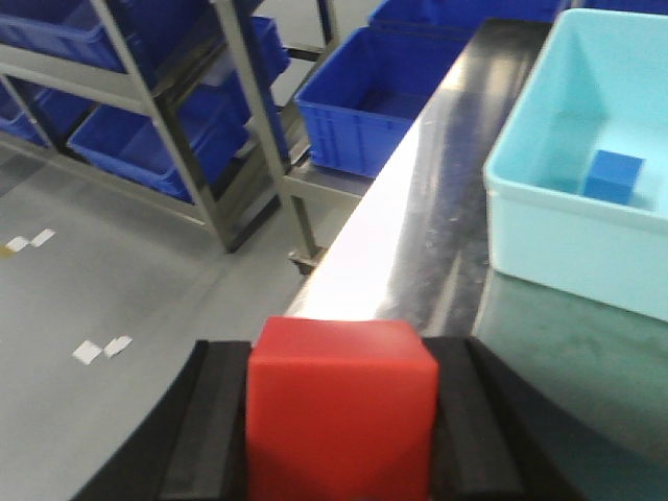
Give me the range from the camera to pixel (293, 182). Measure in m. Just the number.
1.157

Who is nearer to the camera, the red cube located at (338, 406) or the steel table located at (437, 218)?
red cube

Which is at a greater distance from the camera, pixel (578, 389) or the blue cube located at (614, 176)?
blue cube located at (614, 176)

